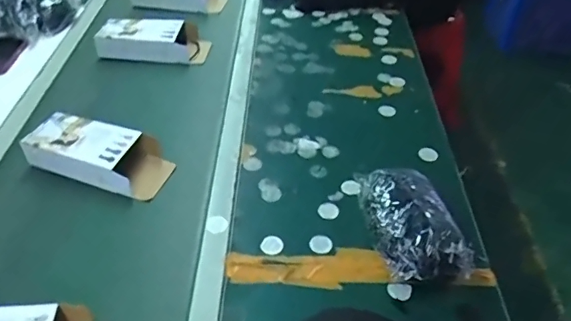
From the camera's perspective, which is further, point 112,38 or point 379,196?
point 112,38

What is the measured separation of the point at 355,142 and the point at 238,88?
0.928 ft

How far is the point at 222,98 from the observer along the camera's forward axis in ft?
3.321

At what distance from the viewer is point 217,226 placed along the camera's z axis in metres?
0.747

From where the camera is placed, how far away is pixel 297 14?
1224 mm

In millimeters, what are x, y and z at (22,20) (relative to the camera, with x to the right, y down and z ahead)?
(-633, -336, 1132)

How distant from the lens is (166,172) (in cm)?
84.8

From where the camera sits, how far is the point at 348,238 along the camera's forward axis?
0.733 m

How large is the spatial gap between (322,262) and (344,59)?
0.586 metres

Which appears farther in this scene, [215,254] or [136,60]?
[136,60]

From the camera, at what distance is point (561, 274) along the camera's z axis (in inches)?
61.47

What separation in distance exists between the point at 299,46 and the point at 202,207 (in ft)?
1.652

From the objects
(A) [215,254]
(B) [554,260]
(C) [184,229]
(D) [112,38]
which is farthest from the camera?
(B) [554,260]

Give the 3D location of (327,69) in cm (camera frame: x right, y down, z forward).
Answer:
(9.5, -20.5, 105.9)

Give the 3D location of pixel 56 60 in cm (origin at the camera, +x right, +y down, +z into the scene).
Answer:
(-53.3, -23.3, 109.4)

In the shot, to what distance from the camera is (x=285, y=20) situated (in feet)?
3.961

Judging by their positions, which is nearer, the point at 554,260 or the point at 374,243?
the point at 374,243

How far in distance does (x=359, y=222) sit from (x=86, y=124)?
51.9cm

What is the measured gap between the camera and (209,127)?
0.979 m

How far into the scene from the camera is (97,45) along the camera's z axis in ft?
3.626

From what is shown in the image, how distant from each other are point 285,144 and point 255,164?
8.4 centimetres

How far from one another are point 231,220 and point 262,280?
11.7 cm

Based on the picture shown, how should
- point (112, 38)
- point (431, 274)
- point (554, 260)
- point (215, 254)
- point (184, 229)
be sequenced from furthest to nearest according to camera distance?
point (554, 260)
point (112, 38)
point (184, 229)
point (215, 254)
point (431, 274)
